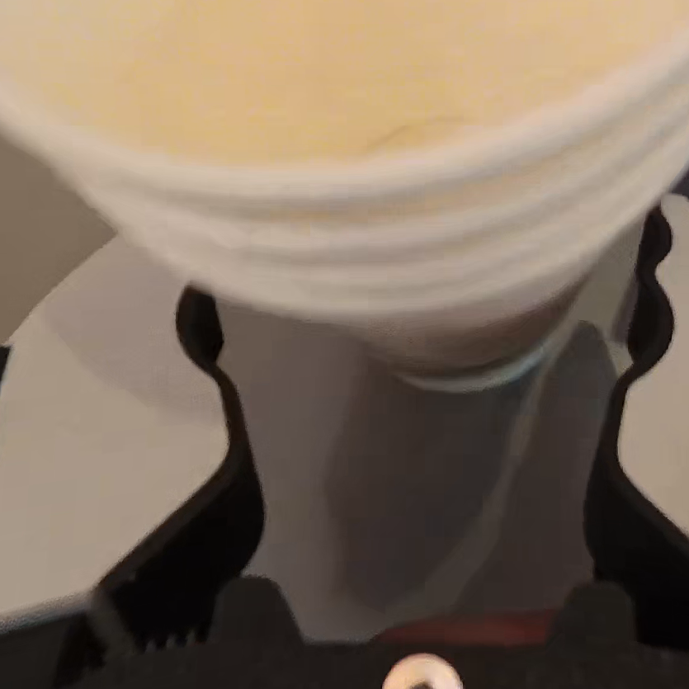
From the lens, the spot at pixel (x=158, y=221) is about 0.059m away.
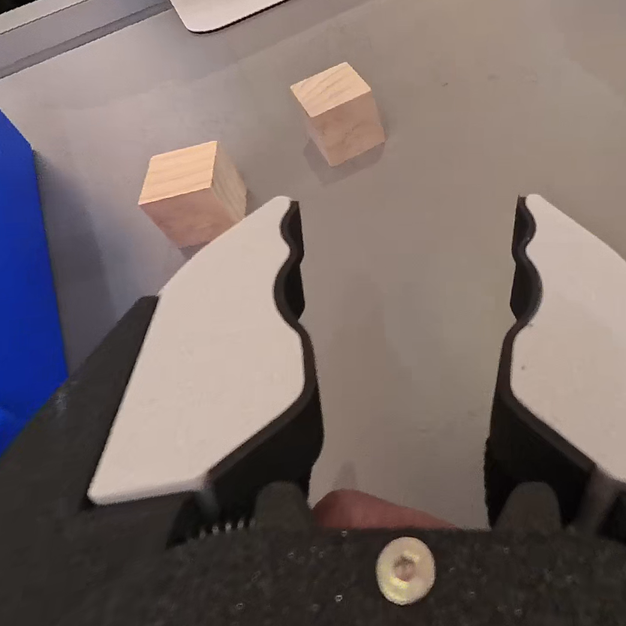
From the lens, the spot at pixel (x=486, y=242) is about 0.226m away.
